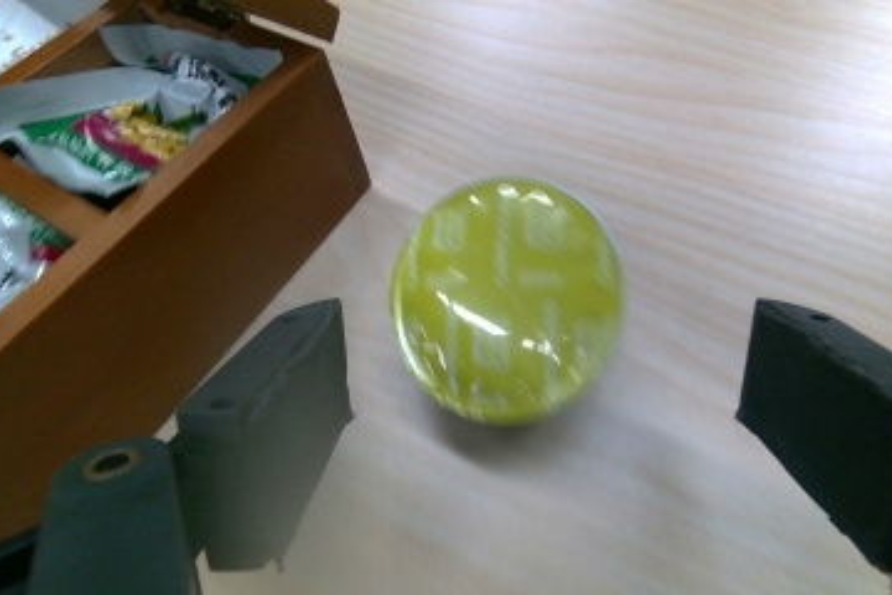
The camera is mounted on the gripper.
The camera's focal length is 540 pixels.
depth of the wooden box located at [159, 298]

12.3cm

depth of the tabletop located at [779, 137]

17.8cm

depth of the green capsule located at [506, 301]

11.1cm

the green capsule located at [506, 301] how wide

5.1cm

